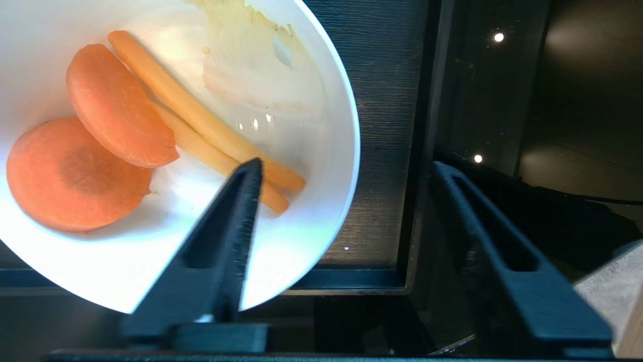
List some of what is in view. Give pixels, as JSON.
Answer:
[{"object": "dish", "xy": [201, 208]}, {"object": "bowl", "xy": [311, 151]}, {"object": "moist carrot slices", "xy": [75, 155]}]

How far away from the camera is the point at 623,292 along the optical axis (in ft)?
2.44

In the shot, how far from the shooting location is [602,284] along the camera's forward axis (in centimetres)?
73.3
